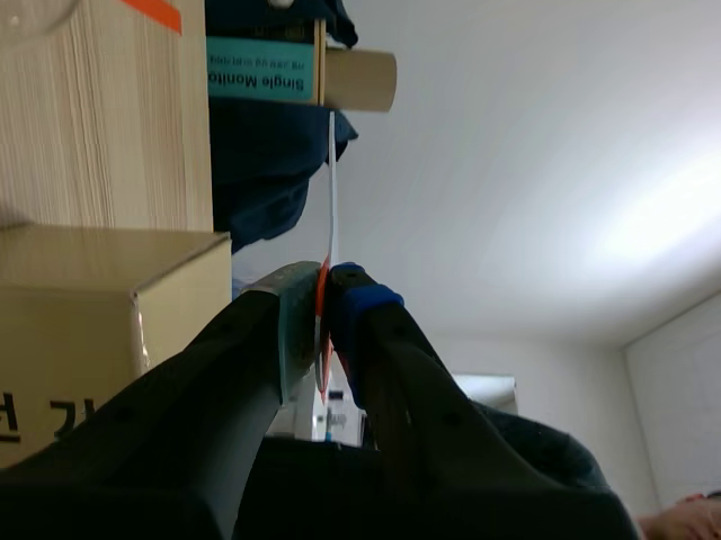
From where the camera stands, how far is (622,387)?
258.2 centimetres

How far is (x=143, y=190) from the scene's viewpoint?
351 mm

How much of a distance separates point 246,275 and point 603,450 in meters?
2.193

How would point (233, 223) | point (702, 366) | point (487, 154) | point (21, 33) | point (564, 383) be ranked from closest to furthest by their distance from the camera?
1. point (21, 33)
2. point (233, 223)
3. point (487, 154)
4. point (702, 366)
5. point (564, 383)

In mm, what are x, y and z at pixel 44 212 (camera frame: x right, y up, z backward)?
(-181, 31, -244)

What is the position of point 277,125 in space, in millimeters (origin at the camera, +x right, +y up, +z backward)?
(-108, 171, -530)

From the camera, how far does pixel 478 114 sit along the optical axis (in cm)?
115.7

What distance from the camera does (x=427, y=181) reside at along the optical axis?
4.647 ft

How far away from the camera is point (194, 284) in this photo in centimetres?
19.1

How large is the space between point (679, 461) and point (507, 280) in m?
1.296

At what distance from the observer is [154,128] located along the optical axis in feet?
1.188

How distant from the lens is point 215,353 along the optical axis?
7.8 centimetres

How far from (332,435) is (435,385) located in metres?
2.706

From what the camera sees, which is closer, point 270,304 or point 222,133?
point 270,304

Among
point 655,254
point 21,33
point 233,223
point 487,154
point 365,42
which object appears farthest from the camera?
point 655,254

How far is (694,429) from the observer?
6.704 ft

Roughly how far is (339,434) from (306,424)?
43.4 centimetres

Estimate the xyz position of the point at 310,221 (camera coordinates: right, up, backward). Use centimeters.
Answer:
(-21.6, 17.5, -167.1)

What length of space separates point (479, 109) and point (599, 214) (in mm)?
661

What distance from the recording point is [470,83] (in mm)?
1076

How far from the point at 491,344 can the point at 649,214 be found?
1.405 m

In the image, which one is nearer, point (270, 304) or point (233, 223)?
point (270, 304)
